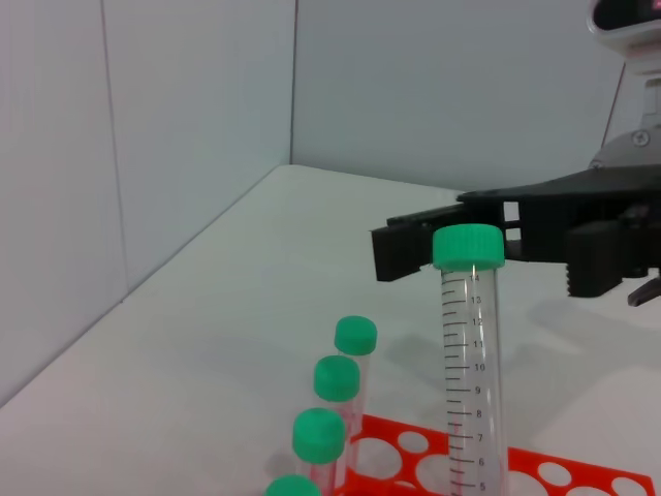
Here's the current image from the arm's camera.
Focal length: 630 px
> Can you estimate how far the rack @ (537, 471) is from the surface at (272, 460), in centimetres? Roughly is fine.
15 centimetres
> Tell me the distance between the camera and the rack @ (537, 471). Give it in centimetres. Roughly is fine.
32 centimetres
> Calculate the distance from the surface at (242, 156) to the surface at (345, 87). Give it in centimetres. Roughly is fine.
18 centimetres
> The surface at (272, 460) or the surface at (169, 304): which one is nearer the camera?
the surface at (272, 460)
